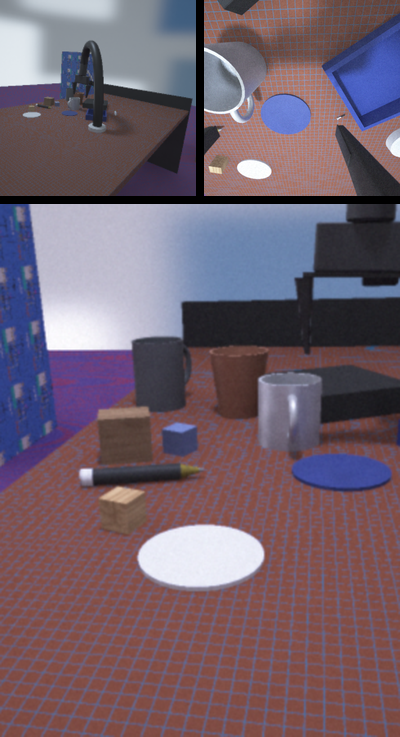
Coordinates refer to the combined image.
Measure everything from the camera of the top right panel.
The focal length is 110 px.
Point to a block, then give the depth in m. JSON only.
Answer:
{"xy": [218, 164], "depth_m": 0.285}

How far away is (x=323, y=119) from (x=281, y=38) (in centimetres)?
17.3

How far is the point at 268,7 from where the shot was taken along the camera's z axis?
0.145m

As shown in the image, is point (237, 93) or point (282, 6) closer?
point (282, 6)

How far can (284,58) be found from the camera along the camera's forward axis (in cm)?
17.7

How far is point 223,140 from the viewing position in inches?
10.79

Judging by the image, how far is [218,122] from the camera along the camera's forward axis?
9.62 inches

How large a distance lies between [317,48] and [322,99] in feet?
0.302

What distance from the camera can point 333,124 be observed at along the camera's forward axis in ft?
0.797

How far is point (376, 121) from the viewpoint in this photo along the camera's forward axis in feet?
0.648

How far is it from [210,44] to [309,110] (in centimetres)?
17.1

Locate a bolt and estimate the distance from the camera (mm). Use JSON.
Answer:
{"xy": [340, 117], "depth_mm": 228}

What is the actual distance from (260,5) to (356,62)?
15.8 cm

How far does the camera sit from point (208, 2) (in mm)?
144

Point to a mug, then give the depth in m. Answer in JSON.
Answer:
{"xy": [225, 81], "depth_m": 0.180}

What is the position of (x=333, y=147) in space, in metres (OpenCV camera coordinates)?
(0.080, 0.127, 0.281)

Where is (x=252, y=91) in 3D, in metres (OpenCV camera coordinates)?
(-0.065, -0.009, 0.145)

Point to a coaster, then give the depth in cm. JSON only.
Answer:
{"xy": [285, 114], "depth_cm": 22.5}

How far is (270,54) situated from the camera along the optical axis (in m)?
0.174

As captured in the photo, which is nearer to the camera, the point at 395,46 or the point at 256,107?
the point at 395,46

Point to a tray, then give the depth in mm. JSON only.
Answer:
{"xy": [373, 74], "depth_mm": 183}

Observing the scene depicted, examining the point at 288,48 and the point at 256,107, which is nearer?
the point at 288,48
